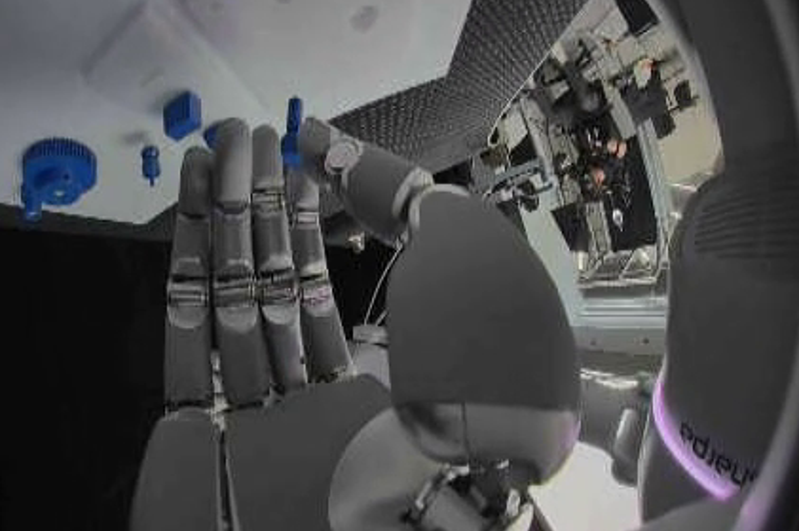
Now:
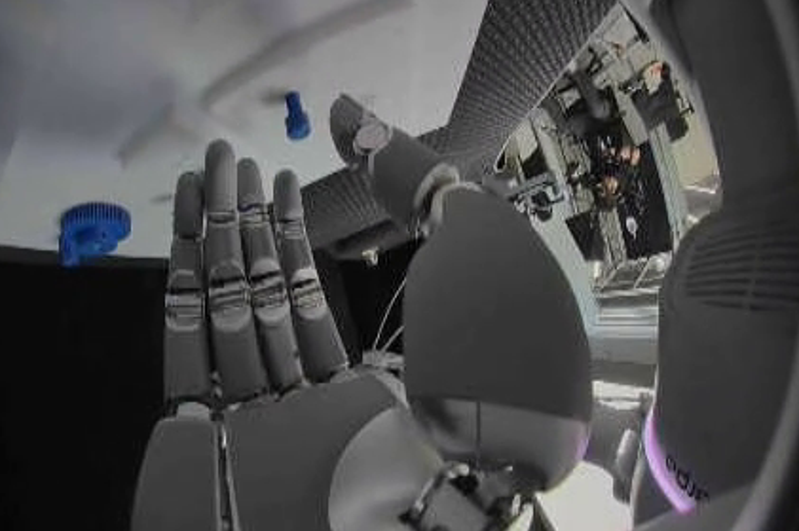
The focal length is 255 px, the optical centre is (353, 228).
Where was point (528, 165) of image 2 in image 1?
[516, 154]
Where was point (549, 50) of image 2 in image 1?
[554, 2]
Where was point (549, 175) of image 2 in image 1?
[538, 162]
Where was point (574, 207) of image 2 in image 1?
[560, 198]
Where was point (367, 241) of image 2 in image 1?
[353, 226]
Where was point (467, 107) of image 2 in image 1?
[466, 61]
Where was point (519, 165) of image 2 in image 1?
[506, 154]
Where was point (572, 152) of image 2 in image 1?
[559, 143]
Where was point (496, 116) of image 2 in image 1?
[495, 76]
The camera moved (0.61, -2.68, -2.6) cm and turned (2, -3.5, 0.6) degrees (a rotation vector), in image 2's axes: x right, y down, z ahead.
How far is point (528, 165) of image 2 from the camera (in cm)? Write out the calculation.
Same point in image 1: (516, 154)
Lens distortion: too large to triangulate
Depth by eye ≈ 130.2 cm
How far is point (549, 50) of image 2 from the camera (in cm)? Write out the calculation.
Same point in image 1: (554, 2)
Lens distortion: too large to triangulate
Depth by eye ≈ 16.6 cm
